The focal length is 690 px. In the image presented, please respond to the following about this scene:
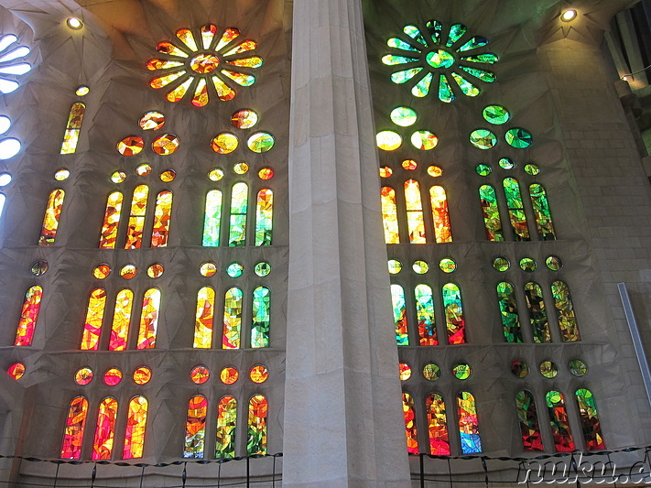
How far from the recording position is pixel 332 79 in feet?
29.4

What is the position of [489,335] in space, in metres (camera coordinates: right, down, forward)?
(3.84, 2.15, 16.27)

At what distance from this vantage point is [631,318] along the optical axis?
14.7 m

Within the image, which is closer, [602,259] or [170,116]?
[602,259]

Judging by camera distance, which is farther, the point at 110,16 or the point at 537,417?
the point at 110,16

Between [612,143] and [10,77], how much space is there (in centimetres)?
1685

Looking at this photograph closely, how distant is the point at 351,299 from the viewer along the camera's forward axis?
718 centimetres

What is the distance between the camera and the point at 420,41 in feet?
69.8

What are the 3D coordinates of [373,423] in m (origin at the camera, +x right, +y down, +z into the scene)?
(0.45, 1.68, 6.49)

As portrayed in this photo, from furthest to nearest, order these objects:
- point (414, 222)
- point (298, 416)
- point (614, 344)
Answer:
1. point (414, 222)
2. point (614, 344)
3. point (298, 416)

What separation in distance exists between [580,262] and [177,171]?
1071cm

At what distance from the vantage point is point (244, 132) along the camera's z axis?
64.0ft

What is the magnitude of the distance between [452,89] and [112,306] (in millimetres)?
11299

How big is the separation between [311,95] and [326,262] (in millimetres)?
2542

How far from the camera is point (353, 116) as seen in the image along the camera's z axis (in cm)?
865

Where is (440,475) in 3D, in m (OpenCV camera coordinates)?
(2.44, 4.90, 14.65)

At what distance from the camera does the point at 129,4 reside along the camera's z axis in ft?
66.4

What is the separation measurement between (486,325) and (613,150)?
222 inches

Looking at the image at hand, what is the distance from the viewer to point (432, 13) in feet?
69.5

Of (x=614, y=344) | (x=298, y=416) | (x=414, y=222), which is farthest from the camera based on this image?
(x=414, y=222)

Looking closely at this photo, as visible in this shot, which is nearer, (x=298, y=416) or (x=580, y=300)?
(x=298, y=416)

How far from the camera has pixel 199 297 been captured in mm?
17161

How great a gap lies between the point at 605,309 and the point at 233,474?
30.1ft
